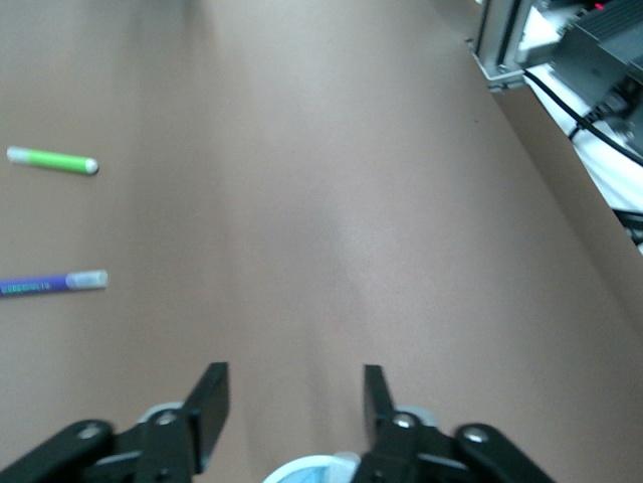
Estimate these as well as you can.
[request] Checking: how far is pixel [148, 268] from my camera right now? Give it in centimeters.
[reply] ~38.7 cm
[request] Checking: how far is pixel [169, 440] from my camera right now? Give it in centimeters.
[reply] ~10.4 cm
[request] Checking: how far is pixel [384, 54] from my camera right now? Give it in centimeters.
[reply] ~48.8 cm
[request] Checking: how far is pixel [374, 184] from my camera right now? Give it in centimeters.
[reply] ~39.7 cm
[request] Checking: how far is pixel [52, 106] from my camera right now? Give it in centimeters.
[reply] ~52.9 cm
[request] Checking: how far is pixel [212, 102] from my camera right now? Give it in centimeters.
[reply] ~48.9 cm
